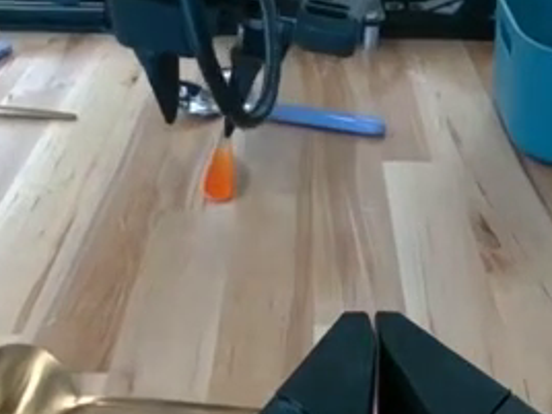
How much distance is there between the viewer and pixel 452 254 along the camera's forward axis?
34.8 centimetres

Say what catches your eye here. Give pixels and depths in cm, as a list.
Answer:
- gold spoon [75, 396]: 27.7 cm

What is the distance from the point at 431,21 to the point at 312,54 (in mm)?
113

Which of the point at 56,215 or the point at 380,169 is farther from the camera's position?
the point at 380,169

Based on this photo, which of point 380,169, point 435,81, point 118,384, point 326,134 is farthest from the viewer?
point 435,81

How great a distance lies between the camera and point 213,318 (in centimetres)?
31.4

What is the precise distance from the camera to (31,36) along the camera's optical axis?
592 millimetres

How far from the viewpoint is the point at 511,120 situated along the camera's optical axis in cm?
42.5

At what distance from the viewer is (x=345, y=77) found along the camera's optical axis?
52.4 centimetres

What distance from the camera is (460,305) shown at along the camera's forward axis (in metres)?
0.32

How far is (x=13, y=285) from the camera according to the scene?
334 mm

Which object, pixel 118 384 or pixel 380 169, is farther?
pixel 380 169

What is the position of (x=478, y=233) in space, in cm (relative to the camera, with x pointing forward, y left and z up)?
(36.2, -11.2, -1.5)

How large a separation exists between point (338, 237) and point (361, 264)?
0.080ft

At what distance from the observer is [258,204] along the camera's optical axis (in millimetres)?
387

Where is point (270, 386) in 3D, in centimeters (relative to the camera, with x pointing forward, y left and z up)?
(28.0, 0.2, -7.6)

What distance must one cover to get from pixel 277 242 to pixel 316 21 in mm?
251

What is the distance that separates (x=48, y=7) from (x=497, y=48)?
386mm
